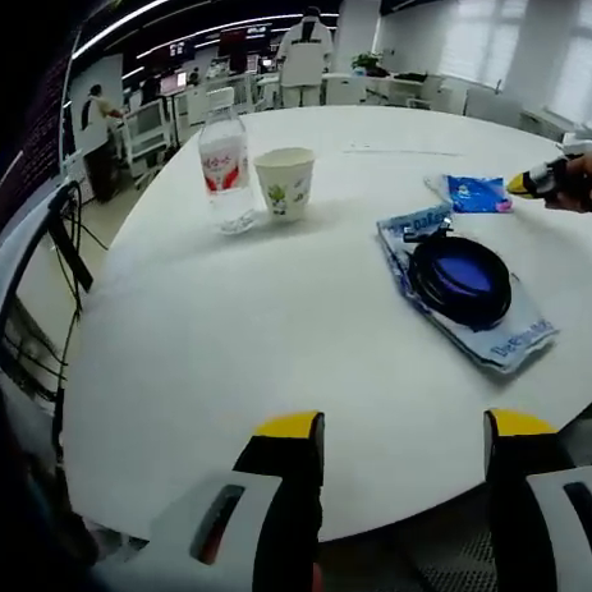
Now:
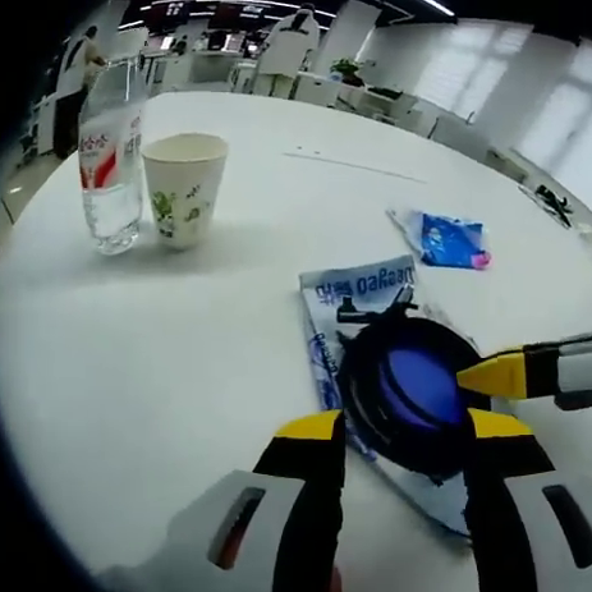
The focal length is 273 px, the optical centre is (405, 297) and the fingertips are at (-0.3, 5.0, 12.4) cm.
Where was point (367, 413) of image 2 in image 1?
[430, 291]
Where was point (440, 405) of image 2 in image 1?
[476, 282]
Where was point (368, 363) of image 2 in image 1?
[426, 263]
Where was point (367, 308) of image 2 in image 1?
[422, 233]
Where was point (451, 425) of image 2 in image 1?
[485, 292]
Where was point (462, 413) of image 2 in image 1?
[492, 286]
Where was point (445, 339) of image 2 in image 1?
[476, 248]
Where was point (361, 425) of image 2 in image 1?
[426, 298]
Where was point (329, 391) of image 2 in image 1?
[403, 282]
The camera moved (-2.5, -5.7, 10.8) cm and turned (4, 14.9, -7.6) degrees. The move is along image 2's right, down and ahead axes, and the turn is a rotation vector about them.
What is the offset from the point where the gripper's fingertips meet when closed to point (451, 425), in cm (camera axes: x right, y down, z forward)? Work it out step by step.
Match in image 1: (485, 292)
Lens distortion: too large to triangulate
Depth: about 14.9 cm
Right of the camera: about 2.8 cm
Down from the camera: about 7.7 cm
From the fingertips = (right, down, depth) - fingertips = (2.8, 7.7, 14.9) - (-0.3, 5.0, 12.4) = (3.1, 2.7, 2.5) cm
Between the fingers? no
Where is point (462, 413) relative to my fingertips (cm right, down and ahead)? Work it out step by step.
Match in image 1: (492, 286)
Lens distortion: too large to triangulate
Depth: about 15.7 cm
Right of the camera: about 3.6 cm
Down from the camera: about 7.3 cm
From the fingertips = (right, down, depth) - fingertips = (3.6, 7.3, 15.7) - (-0.3, 5.0, 12.4) = (3.9, 2.3, 3.3) cm
Between the fingers? no
